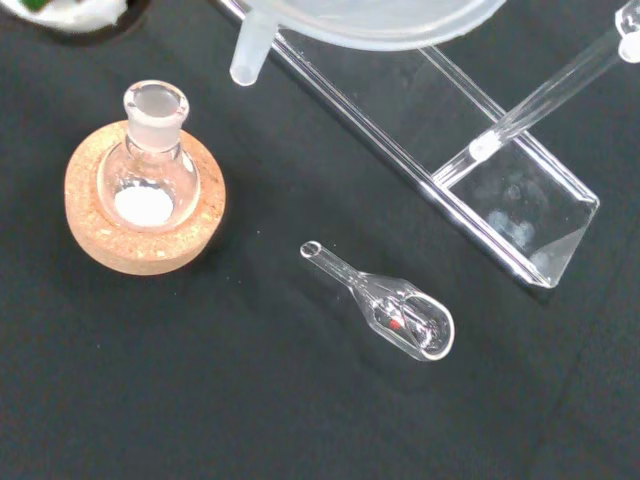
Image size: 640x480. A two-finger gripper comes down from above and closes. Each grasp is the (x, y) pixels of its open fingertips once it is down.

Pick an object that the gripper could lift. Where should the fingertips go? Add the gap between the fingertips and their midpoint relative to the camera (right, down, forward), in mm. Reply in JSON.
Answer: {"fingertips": [[103, 121], [192, 133]], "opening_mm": 39, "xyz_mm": [-79, -52, 279]}

